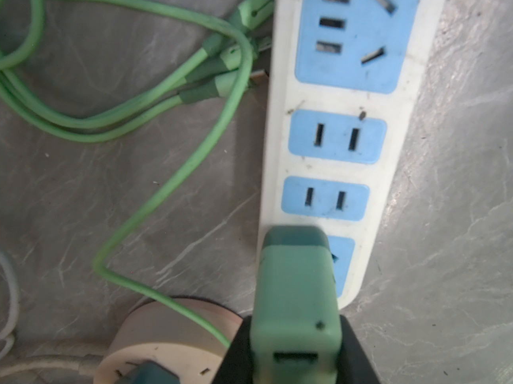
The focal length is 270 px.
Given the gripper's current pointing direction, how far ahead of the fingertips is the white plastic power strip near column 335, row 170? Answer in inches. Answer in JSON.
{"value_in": 0.9}
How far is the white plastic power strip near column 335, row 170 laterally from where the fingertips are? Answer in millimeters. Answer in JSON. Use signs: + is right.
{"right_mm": 15}
